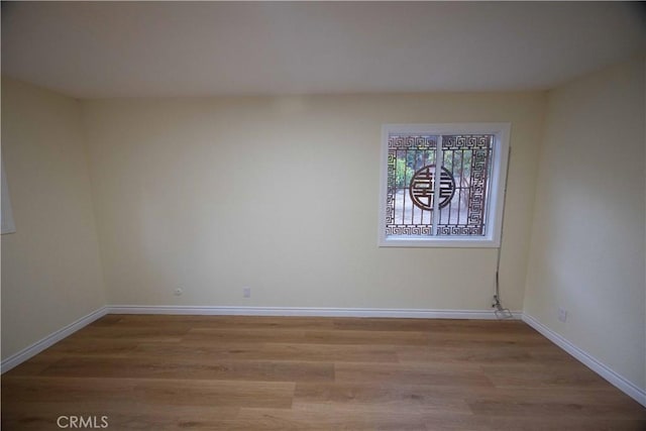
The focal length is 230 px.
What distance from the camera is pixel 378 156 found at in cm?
237

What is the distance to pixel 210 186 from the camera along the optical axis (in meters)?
2.45

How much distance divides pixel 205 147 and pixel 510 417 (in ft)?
10.7

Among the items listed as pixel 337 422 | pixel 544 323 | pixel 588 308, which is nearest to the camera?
pixel 337 422

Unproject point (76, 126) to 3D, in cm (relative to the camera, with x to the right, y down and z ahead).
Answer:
(-252, -91, 233)

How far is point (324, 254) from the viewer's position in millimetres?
2525

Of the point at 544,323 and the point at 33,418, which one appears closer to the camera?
the point at 33,418

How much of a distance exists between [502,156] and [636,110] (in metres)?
0.82

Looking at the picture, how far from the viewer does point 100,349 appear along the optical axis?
81.5 inches

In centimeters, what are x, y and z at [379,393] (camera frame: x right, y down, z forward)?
(40, 125, 161)

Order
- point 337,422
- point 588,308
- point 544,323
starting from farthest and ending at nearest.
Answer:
1. point 544,323
2. point 588,308
3. point 337,422

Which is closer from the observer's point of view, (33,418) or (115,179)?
(33,418)

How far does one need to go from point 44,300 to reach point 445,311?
3.93 meters

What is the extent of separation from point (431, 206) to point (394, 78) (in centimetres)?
134

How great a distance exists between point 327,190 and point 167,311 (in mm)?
2327

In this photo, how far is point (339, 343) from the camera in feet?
7.00

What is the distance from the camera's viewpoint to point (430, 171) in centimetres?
243

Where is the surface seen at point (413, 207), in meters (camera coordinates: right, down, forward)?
(0.99, -0.09, 2.51)

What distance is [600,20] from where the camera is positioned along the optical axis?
4.07ft

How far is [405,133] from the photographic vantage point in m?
2.36

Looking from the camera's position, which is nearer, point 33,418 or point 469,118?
point 33,418

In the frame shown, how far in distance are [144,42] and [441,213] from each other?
112 inches

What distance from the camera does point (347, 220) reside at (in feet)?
8.09
